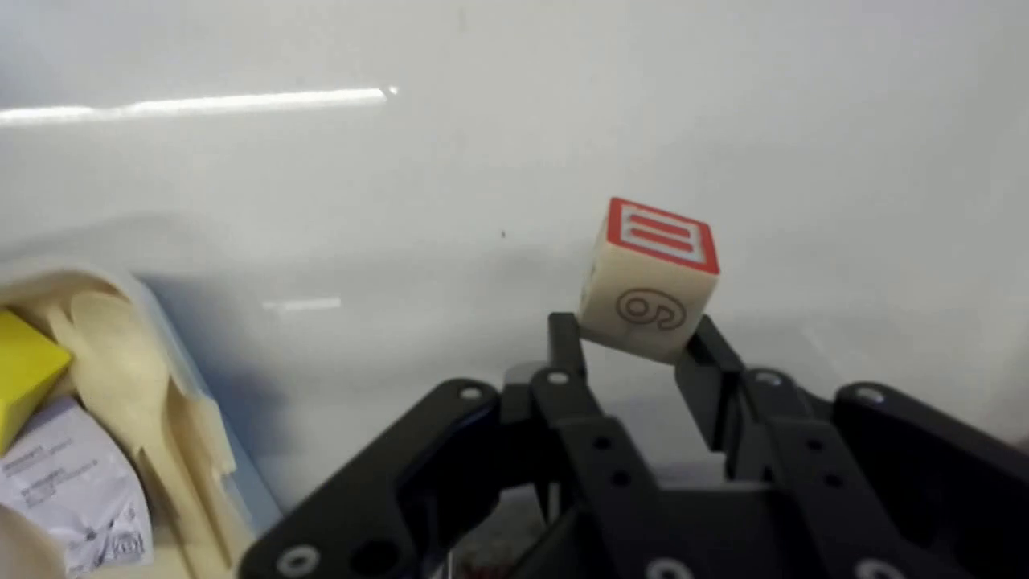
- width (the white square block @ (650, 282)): 30 mm
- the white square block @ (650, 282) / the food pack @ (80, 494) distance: 251 mm
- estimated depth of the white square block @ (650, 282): 145 mm
